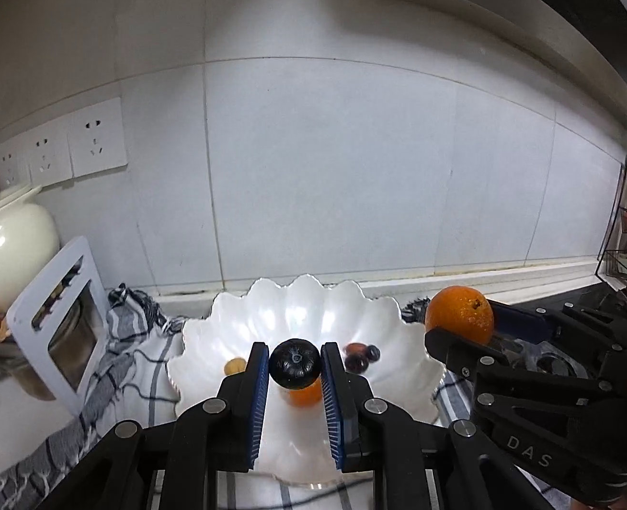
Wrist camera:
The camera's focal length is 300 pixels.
The range from the camera to the steel pot seen at (73, 352) is 26.5 cm.
The additional distance from the camera to the checked cloth seen at (124, 381), beyond the small dark round fruit seen at (294, 370), is 16.6 cm.
Of the spot at (238, 368) and the spot at (423, 282), the one nearer the lens is the spot at (238, 368).
